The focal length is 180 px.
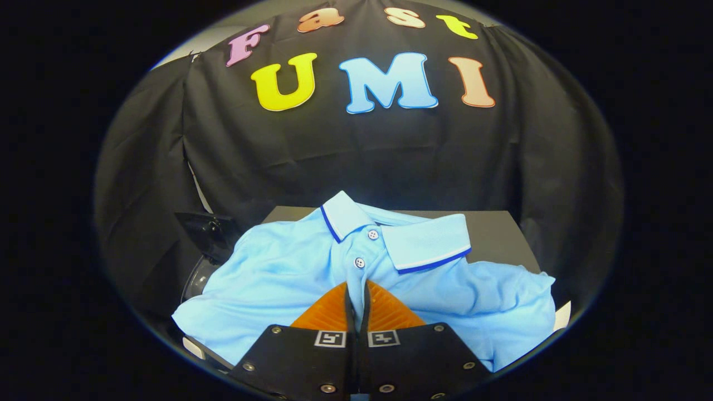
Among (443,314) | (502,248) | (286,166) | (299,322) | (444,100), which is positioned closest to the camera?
(299,322)

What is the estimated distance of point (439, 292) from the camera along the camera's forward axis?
0.419 feet

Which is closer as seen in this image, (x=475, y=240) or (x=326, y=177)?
(x=475, y=240)

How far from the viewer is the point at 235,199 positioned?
81.0 centimetres

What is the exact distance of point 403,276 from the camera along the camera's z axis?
152 millimetres

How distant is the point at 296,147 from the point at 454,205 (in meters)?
0.79

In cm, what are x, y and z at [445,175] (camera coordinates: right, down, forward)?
(36.5, -16.3, 72.6)

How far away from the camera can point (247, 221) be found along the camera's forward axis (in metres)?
0.90

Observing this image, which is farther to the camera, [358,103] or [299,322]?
[358,103]

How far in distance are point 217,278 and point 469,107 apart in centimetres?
90.1

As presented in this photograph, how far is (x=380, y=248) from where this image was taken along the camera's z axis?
175 millimetres

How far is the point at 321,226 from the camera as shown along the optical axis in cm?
21.8

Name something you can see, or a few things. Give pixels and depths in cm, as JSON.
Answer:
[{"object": "light blue polo shirt", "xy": [278, 278], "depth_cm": 15.5}, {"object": "dark raised lid", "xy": [209, 231], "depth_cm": 33.3}]

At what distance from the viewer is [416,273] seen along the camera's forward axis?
153mm

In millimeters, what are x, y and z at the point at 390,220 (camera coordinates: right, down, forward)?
(33, 17, 210)

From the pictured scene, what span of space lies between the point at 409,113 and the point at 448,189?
1.356 feet

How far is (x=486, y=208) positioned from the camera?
2.578 ft
